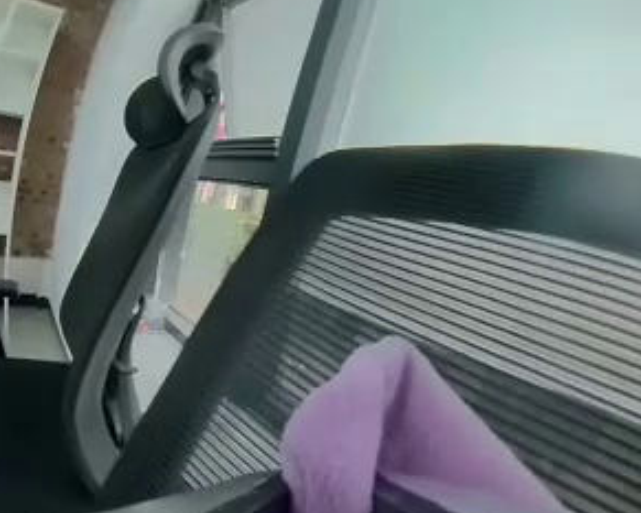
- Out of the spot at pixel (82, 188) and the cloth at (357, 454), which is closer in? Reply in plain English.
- Closer: the cloth at (357, 454)
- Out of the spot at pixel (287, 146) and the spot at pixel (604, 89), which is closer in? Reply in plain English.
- Closer: the spot at pixel (604, 89)
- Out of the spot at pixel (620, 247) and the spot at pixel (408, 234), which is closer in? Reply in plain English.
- Closer: the spot at pixel (620, 247)
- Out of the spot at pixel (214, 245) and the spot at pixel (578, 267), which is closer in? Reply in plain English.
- Closer: the spot at pixel (578, 267)
